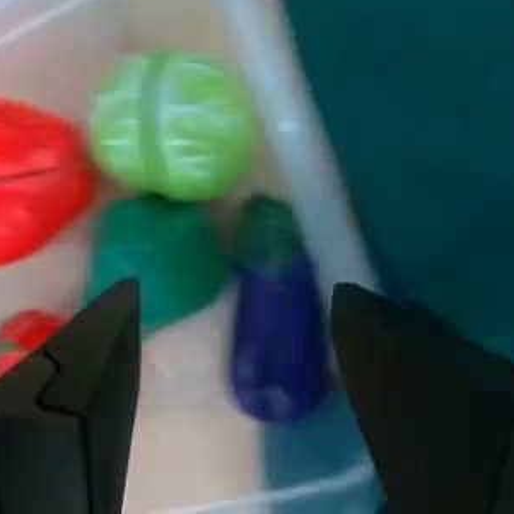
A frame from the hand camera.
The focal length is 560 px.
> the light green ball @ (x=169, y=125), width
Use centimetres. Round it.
Looks like 5 cm.
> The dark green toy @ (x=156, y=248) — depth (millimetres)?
I'd say 173 mm.
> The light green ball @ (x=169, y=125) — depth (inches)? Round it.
I'd say 7 in.
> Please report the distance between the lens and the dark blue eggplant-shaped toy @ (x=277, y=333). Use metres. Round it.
Its depth is about 0.17 m.
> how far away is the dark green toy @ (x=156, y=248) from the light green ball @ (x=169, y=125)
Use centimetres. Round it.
Best guess: 4 cm.
